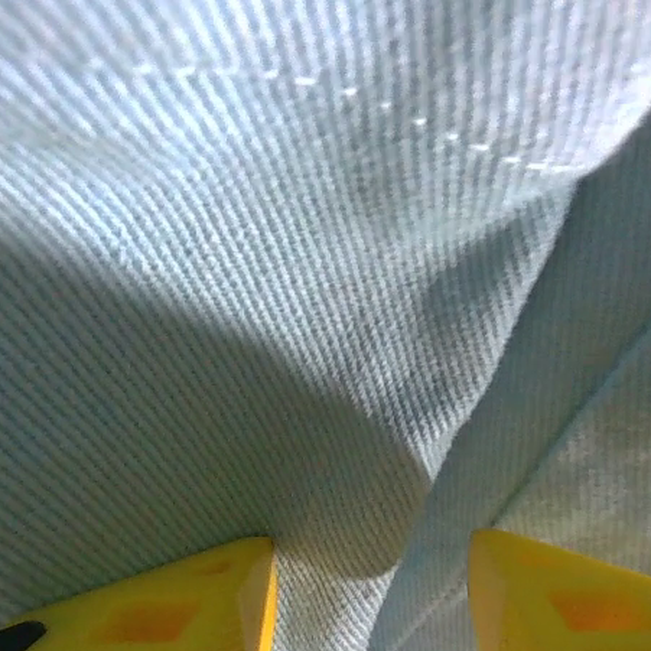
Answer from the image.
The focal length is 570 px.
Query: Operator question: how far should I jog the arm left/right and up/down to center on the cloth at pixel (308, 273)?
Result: 0.8 cm left, 5.0 cm up
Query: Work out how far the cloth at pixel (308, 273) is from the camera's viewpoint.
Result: about 6.9 cm
